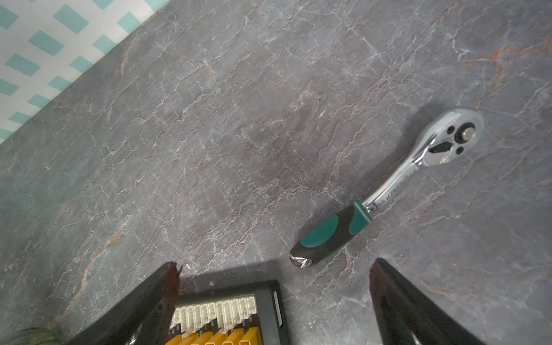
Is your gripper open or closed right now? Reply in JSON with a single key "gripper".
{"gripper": "open"}

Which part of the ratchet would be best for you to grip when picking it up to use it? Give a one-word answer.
Handle

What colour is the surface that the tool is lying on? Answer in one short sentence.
The surface is grey with lighter veins.

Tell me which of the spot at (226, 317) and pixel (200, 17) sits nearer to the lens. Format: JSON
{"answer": "spot at (226, 317)"}

